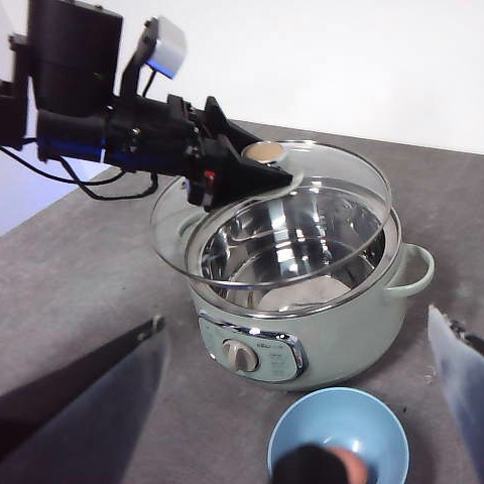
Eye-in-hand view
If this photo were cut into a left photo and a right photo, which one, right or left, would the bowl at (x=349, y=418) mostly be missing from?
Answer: left
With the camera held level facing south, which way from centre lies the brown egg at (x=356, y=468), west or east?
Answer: west
